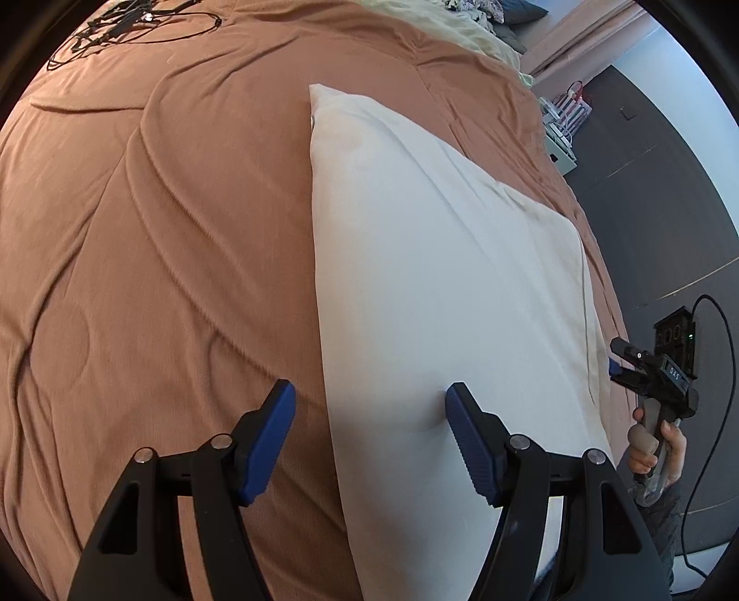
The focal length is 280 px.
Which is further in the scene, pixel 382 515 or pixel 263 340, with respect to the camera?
pixel 263 340

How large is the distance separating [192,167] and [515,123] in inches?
27.34

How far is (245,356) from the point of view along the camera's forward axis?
12.7 cm

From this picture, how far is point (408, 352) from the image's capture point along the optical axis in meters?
0.13

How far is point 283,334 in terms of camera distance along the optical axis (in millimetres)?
139

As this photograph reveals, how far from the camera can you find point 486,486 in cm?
6.7

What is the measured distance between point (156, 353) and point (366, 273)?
10.9 cm

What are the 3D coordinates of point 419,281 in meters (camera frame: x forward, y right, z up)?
(0.142, 0.027, 0.017)

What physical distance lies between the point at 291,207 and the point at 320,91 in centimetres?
14.5

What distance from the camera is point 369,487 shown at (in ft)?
0.35

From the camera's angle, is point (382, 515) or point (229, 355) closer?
point (382, 515)

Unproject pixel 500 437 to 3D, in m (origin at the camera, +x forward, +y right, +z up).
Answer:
(0.077, 0.042, -0.039)

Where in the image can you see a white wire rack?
(566, 115)

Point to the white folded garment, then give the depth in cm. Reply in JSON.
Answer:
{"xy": [439, 277], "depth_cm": 15.1}

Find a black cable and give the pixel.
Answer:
(732,354)

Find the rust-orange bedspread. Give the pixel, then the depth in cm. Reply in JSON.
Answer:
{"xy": [161, 254], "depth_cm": 12.1}

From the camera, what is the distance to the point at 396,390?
12.1cm

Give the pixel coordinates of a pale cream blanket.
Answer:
(467, 33)

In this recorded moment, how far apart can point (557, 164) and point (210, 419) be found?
1.80 meters

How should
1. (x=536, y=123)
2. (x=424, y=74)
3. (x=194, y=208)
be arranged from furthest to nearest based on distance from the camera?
(x=536, y=123), (x=424, y=74), (x=194, y=208)

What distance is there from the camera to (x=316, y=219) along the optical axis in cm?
15.3

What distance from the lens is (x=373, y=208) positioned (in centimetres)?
14.7
